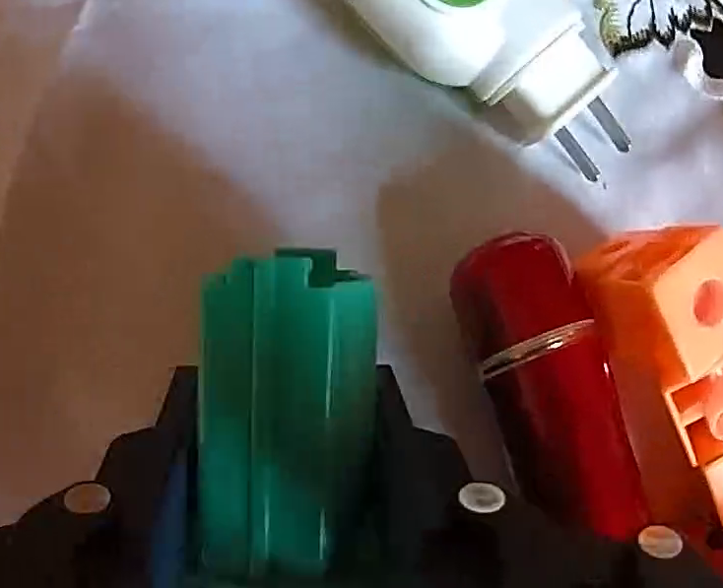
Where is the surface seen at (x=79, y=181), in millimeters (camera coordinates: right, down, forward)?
(-75, -29, 146)

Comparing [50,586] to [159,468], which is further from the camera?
[159,468]

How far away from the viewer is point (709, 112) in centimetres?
14.0

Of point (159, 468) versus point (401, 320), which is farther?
point (401, 320)

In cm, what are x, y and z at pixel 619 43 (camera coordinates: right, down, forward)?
(7.3, -6.6, 14.7)

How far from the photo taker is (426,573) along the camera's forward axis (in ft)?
0.249

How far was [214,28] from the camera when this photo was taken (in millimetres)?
156

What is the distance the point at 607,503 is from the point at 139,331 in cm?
10.8

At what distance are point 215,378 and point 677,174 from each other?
12.0 centimetres

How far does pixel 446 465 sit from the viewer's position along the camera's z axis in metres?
0.094

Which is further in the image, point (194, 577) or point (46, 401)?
point (46, 401)

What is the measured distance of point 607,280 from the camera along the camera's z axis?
4.19 inches

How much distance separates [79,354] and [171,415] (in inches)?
1.91

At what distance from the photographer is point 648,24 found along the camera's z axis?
0.148 meters

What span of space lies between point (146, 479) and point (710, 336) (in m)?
0.095

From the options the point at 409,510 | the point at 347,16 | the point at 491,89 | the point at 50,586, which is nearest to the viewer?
the point at 50,586

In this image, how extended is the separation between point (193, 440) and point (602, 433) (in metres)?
0.073

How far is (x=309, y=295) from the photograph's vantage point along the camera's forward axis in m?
0.090

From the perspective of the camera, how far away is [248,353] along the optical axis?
0.090 meters

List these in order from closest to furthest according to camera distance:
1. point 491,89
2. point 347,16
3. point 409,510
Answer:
point 409,510 < point 491,89 < point 347,16

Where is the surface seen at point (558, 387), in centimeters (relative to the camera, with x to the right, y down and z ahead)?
(3.6, 1.8, 10.7)

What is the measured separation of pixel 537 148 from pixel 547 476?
7.8cm

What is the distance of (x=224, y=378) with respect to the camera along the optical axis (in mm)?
90
